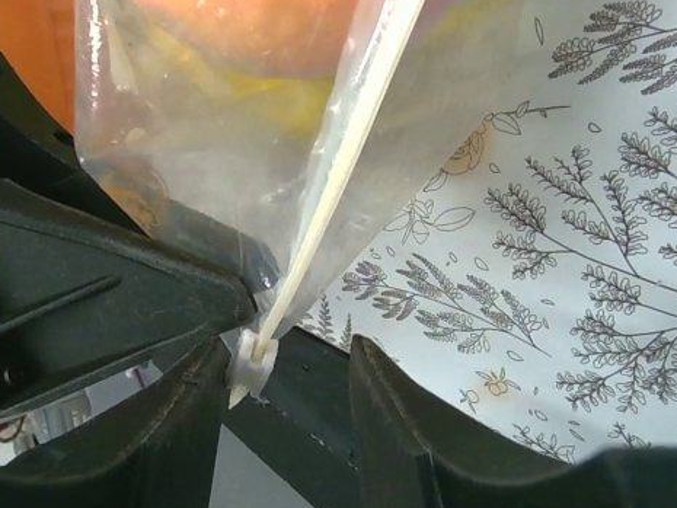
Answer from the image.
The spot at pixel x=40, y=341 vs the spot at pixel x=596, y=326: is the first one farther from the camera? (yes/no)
No.
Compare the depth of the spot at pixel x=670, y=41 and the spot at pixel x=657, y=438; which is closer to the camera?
spot at pixel x=670, y=41
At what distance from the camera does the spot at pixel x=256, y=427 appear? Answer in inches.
15.7
